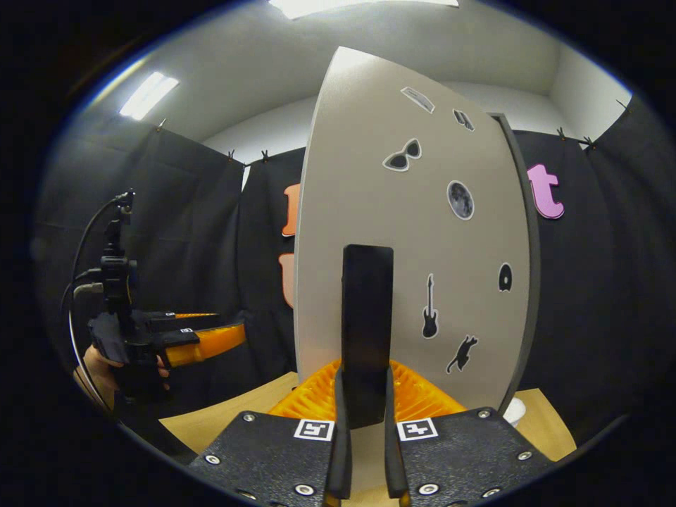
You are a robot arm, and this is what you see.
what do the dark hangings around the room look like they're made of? They look like black fabric.
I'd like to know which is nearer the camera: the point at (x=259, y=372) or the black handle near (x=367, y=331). the black handle near (x=367, y=331)
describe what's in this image A gripper with orange fingers is at a black handle on a light grey door covered in stickers, with black curtains behind and a hand holding another gripper on the left.
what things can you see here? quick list A light grey door with a black handle, stickers, black curtains, colorful letters, ceiling lights, a hand and two grippers with orange fingers.
